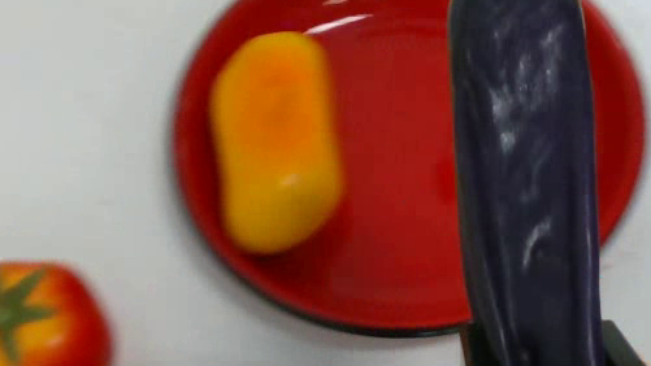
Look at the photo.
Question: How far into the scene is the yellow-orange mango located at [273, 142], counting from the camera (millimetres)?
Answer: 383

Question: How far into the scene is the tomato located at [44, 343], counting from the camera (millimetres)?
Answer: 336

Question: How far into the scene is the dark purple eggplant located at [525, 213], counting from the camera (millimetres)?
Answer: 166

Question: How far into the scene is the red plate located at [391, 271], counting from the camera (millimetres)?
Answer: 404

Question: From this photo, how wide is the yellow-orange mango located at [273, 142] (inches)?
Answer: 2.5

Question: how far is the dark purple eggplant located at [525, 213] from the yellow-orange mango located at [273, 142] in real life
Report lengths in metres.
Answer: 0.241

